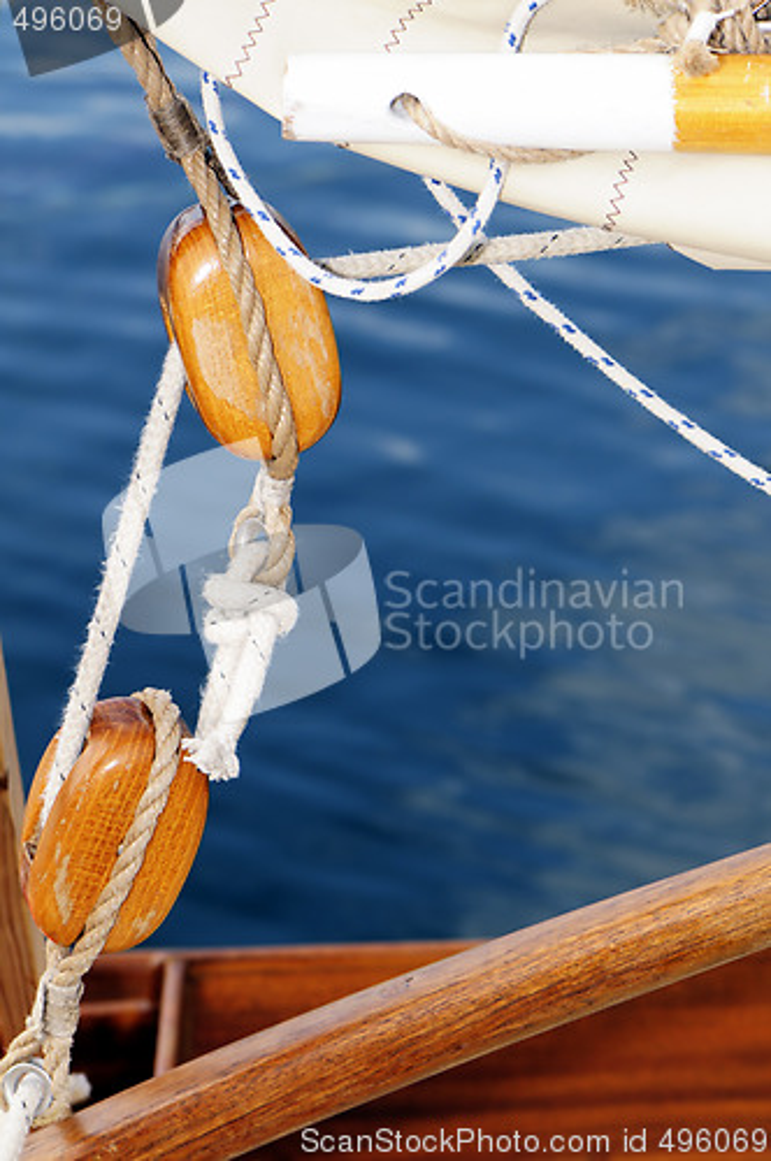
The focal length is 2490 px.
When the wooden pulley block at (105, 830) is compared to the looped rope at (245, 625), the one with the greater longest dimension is the looped rope.
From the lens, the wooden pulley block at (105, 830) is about 107.7 cm away.
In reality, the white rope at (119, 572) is 1.1 cm wide.
